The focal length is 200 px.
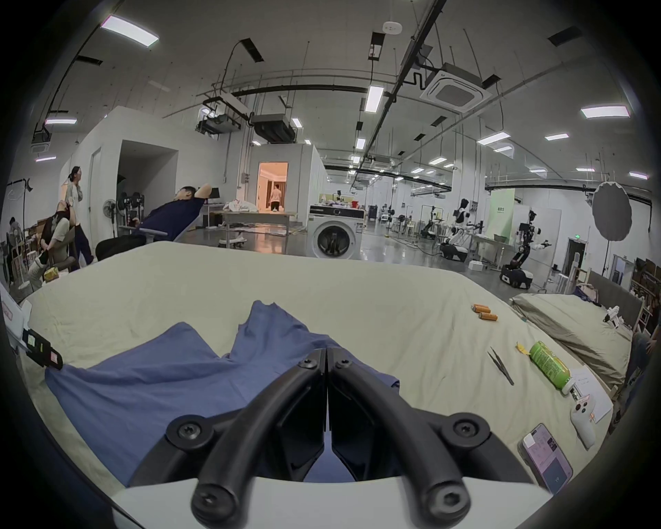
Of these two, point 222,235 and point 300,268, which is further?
point 222,235

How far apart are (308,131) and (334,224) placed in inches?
312.21

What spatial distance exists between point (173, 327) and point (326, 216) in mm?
1840

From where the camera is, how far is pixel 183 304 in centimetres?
43.3

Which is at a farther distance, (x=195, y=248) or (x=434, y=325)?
(x=195, y=248)

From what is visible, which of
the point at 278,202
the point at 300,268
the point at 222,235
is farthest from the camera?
the point at 278,202

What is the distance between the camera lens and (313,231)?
208.6 centimetres

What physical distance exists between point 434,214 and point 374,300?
7.999 metres

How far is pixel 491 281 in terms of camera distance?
2.907 meters

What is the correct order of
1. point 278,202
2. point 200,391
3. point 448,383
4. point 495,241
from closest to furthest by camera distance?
point 200,391, point 448,383, point 495,241, point 278,202

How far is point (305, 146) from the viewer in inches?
242.33

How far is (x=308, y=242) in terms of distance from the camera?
2.131m

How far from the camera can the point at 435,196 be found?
7.138 metres

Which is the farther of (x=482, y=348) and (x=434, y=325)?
(x=434, y=325)

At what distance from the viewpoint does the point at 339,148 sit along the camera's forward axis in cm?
784.3

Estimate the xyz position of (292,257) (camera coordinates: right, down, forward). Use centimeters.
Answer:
(-19.8, -3.9, 101.0)

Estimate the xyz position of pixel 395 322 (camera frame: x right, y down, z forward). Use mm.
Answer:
(168, 151, 478)

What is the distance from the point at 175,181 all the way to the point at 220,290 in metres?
5.691

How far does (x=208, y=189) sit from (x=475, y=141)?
817.7 cm

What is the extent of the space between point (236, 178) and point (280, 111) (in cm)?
386.8

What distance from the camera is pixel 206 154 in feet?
15.886

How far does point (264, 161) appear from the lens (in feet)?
20.730

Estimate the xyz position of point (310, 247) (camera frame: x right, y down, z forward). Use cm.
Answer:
(-22.9, -18.8, 214.3)
